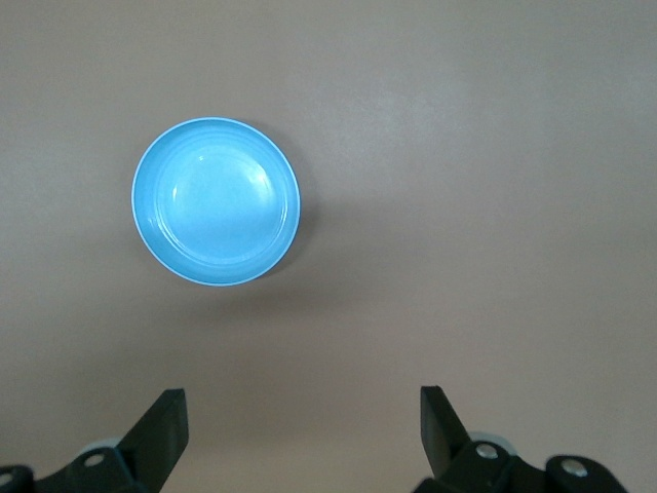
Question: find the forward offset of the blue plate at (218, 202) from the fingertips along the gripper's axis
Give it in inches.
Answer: 13 inches in the pointing direction.

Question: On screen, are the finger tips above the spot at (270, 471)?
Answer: Yes.

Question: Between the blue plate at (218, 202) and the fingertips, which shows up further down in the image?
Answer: In the image, the fingertips appear further down.

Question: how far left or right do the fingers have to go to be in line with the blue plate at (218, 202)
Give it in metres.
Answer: Best guess: 0.12 metres to the left.

